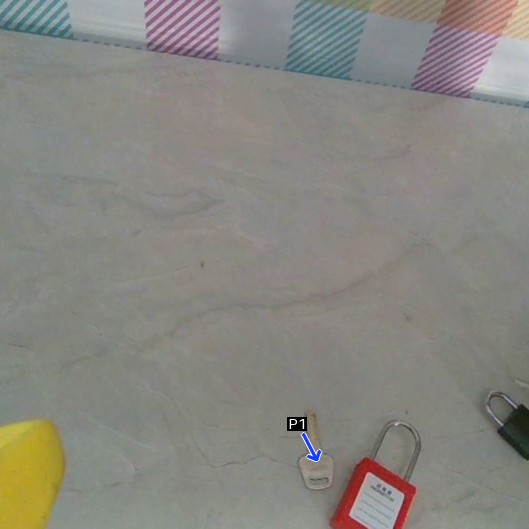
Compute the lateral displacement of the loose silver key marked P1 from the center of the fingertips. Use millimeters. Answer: Right 14 mm.
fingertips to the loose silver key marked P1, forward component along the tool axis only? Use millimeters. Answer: Around 162 mm.
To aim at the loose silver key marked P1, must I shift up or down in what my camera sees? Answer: Down.
